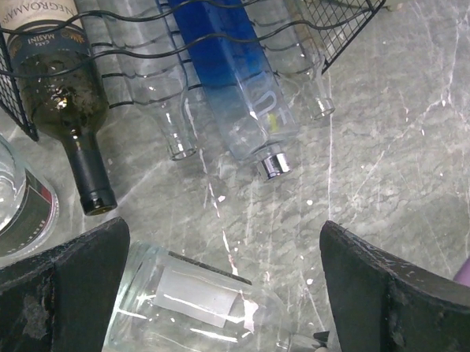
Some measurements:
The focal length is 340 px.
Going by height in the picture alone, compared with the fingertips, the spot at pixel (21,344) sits lower.
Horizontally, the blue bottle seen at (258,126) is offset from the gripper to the right.
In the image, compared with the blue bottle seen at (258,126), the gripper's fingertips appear lower.
